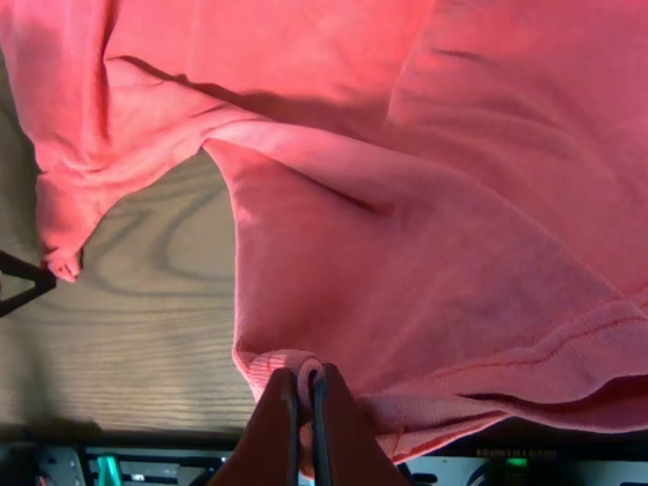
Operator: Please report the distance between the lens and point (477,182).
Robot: 254 millimetres, roughly.
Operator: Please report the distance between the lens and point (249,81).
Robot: 320 millimetres, roughly.
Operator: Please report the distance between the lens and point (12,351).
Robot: 492 millimetres, roughly.
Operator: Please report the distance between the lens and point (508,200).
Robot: 250 millimetres, roughly.
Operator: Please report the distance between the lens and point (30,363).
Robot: 482 millimetres, roughly.
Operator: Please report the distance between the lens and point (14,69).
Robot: 399 millimetres, roughly.
